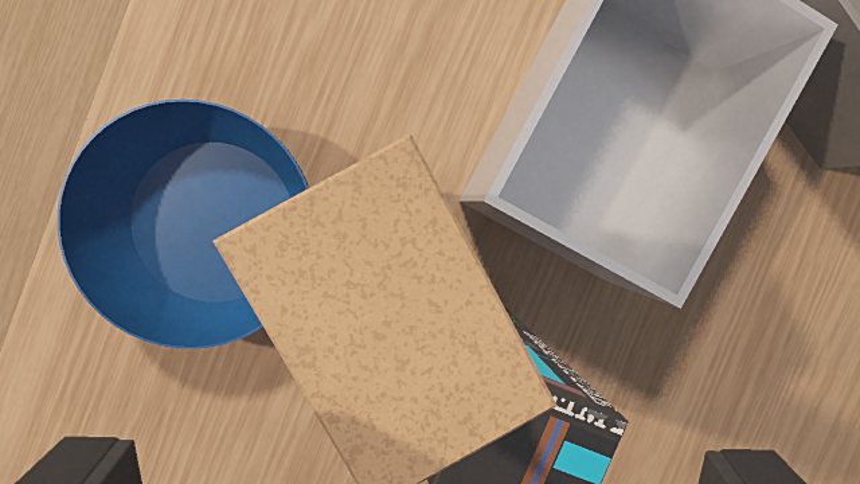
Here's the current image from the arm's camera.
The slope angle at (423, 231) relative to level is 0°.
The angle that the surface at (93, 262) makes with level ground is 73°.
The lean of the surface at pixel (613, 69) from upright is 90°.
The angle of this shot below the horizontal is 84°.
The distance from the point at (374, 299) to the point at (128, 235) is 29.6 centimeters.
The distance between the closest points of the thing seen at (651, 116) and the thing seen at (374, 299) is 3.1 centimeters.
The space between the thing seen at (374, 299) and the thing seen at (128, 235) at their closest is 0.8 centimeters.
